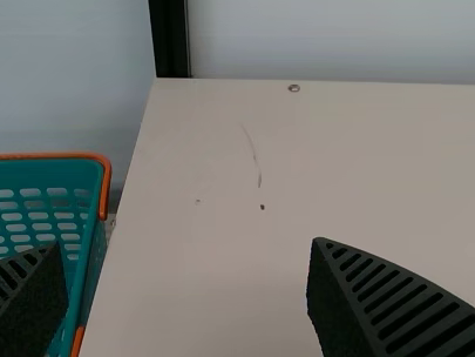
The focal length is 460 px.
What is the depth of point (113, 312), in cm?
33.9
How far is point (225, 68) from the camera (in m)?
0.59
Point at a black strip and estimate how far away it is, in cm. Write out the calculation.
Location: (172, 21)
Edge pixels: (152, 25), (187, 23)
Size in pixels = √((187 − 152)² + (25 − 23)²) = 35 px
Actual size ≈ 4.0 cm
Distance from the camera = focal length × actual size ÷ size in pixels = 460 × 4.0 ÷ 35 = 52.6 cm
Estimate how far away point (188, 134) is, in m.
0.48
